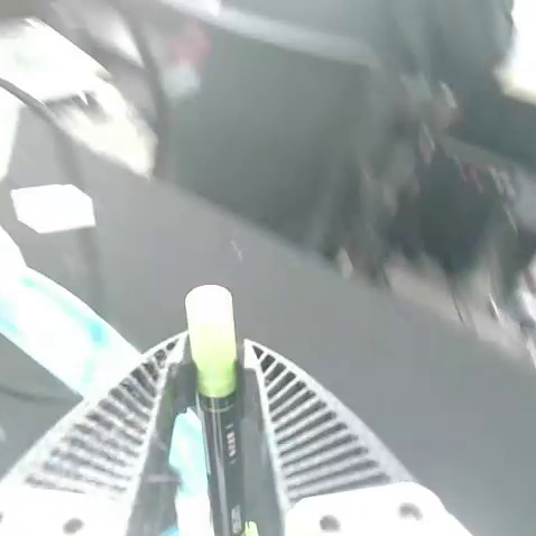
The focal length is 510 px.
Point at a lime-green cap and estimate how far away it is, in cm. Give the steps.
Position in the image: (210, 307)
Edge pixels: (207, 285), (218, 396)
Size in the image = sqrt((218 - 207)^2 + (396 - 285)^2) = 112 px
Physical size ≈ 2.8 cm
Depth = focal length * physical size / size in the image = 510 * 2.8 / 112 = 12.8 cm
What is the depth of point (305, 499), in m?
0.079
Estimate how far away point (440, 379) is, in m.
0.481
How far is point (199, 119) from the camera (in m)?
0.887
